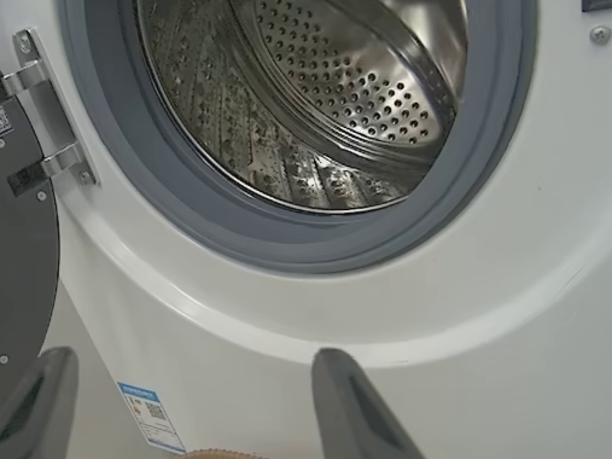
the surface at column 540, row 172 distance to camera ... 34.1 centimeters
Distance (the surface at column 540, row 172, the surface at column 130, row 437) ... 58.6 centimeters
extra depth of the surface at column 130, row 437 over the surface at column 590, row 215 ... 37.9 centimeters
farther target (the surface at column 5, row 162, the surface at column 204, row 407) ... The surface at column 204, row 407
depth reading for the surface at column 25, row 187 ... 43.5 centimeters
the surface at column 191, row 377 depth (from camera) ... 56.5 centimeters
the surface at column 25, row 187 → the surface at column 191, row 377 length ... 24.6 centimeters
